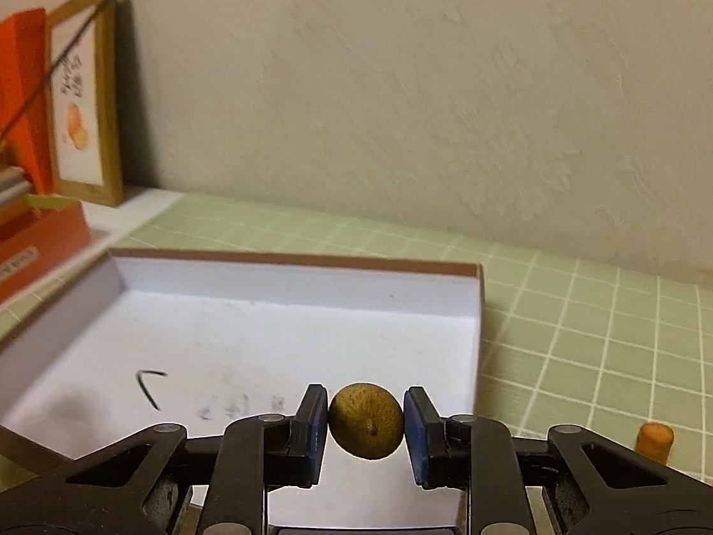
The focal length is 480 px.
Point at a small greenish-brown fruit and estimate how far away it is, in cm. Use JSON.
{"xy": [365, 414], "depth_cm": 11.9}
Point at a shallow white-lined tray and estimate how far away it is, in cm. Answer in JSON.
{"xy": [238, 330], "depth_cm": 34.4}
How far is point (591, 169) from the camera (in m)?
0.38
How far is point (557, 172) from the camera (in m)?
0.40
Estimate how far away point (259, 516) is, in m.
0.06
